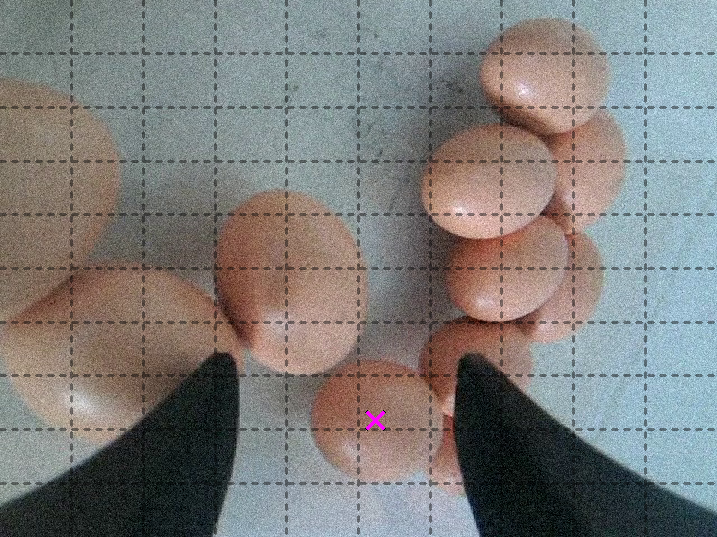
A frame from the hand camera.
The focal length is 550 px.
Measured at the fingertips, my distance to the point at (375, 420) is 7.4 centimetres.
